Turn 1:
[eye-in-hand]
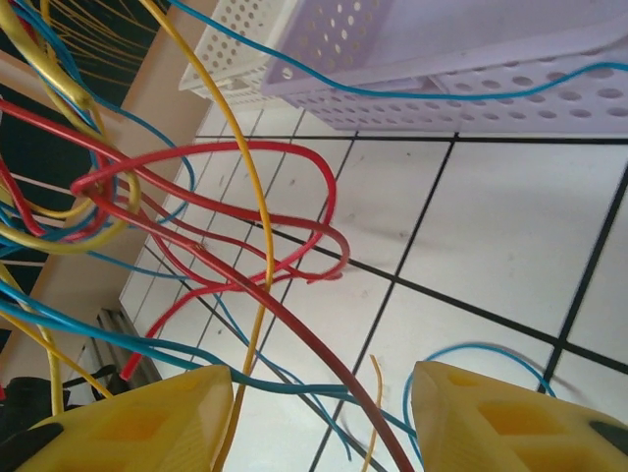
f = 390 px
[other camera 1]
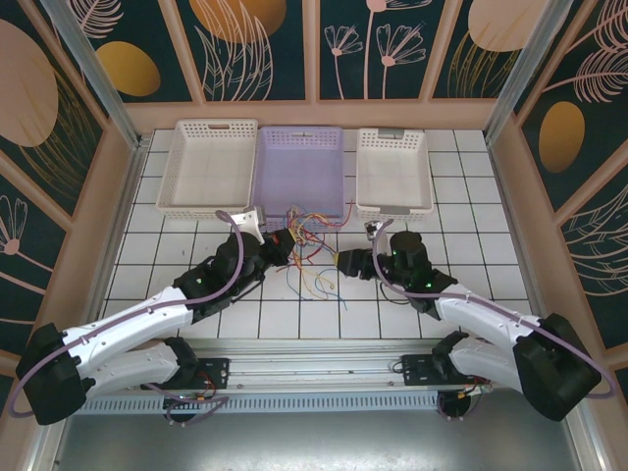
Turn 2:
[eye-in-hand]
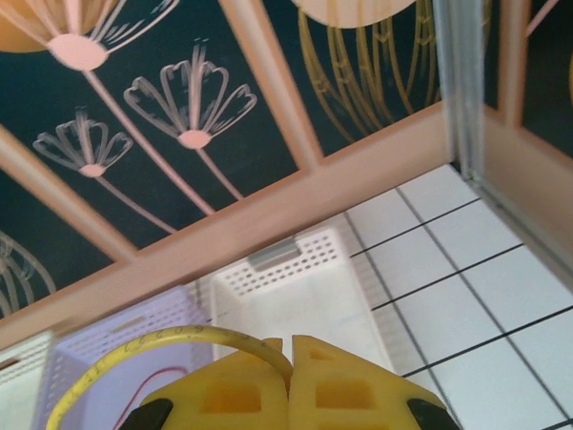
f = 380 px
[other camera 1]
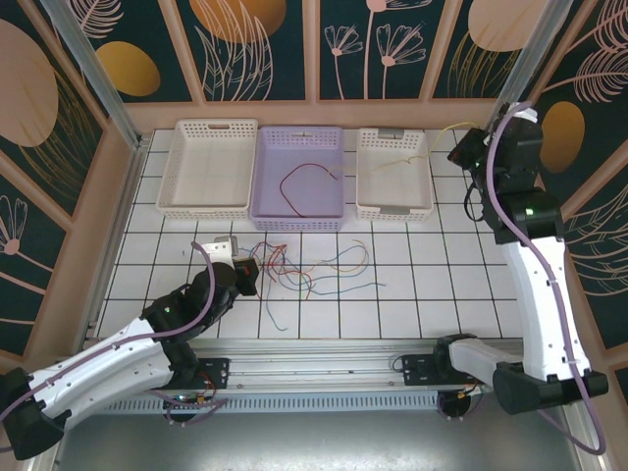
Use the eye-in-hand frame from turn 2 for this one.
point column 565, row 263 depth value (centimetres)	49
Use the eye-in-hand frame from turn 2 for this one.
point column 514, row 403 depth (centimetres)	41
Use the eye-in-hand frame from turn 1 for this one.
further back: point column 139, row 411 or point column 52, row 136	point column 52, row 136
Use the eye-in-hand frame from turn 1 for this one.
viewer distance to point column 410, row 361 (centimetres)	22
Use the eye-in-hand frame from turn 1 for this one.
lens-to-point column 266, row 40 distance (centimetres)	56
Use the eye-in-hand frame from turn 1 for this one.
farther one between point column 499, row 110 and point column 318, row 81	point column 318, row 81
